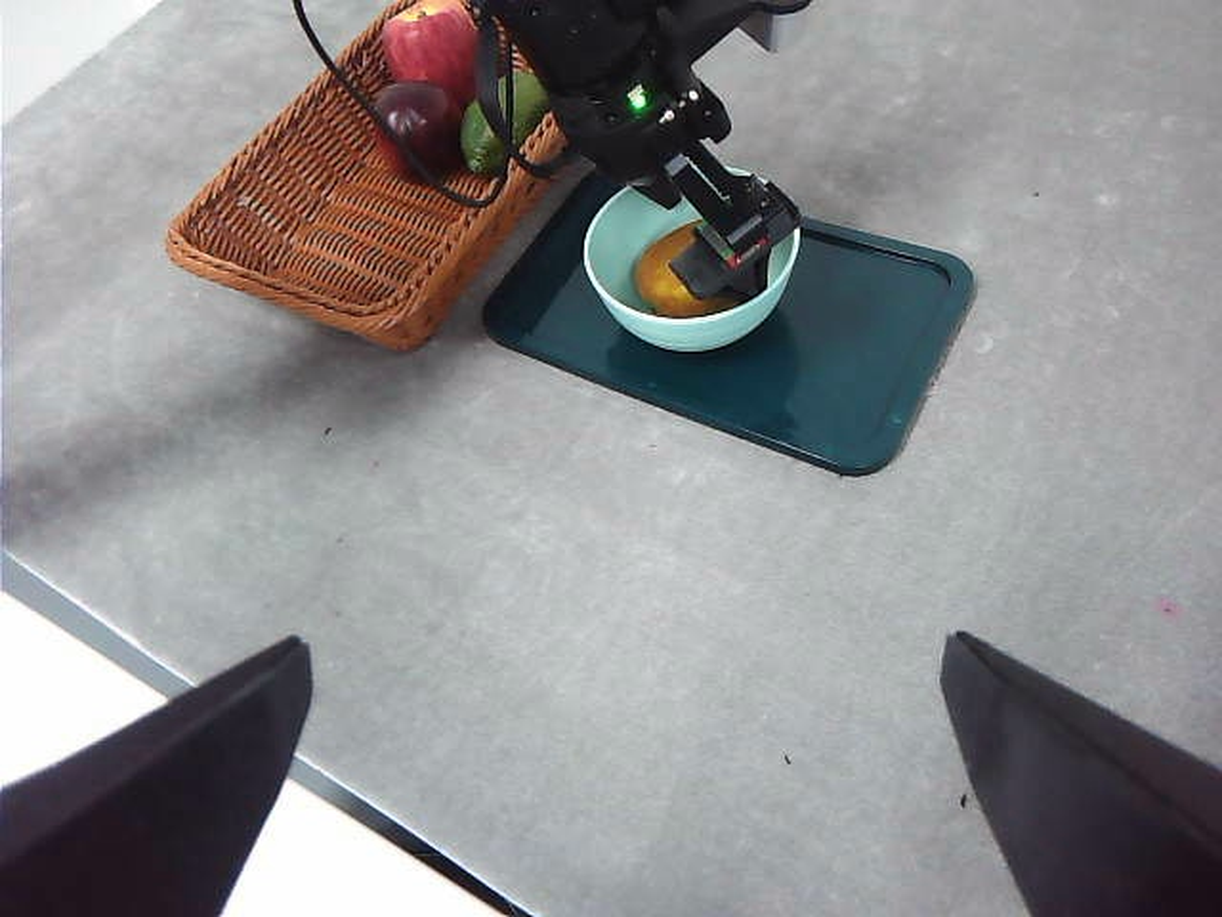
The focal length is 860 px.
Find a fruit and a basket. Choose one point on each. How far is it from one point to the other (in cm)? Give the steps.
Fruit: pixel (667, 283), depth ≈ 48.0 cm
Basket: pixel (327, 230), depth ≈ 58.9 cm
Difference across the image ≈ 23.4 cm
Depth difference = 58.9 − 48.0 = 10.9 cm
Distance = √(difference across the image² + depth difference²) = √(23.4² + 10.9²) = 25.8 cm
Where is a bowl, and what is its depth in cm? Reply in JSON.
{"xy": [621, 287], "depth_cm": 49.3}
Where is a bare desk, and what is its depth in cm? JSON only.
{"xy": [613, 574], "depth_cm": 43.9}
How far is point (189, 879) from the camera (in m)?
0.095
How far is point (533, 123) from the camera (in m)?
0.557
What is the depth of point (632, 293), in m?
0.500
